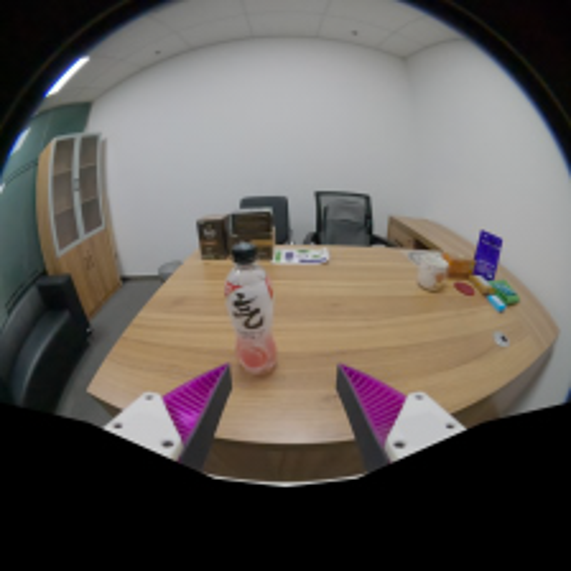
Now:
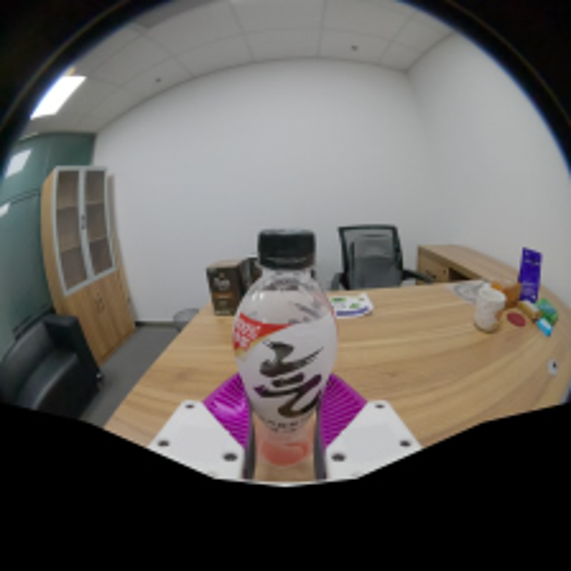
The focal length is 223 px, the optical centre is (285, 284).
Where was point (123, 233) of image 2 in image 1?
[113, 192]
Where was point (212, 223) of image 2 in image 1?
[199, 181]
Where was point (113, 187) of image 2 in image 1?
[105, 150]
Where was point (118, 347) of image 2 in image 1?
[105, 302]
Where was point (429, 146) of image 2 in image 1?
[415, 127]
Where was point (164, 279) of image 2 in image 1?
[150, 234]
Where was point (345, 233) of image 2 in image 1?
[321, 197]
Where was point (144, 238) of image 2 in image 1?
[132, 196]
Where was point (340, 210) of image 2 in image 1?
[319, 176]
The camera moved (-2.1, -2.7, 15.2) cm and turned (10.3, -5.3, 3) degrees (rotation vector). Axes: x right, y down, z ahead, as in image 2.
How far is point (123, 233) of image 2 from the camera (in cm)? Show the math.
Match in image 1: (113, 192)
Lens distortion: too large to triangulate
Estimated depth ≈ 179.8 cm
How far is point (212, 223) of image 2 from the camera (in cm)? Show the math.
Match in image 1: (199, 181)
Lens distortion: too large to triangulate
Estimated depth ≈ 174.5 cm
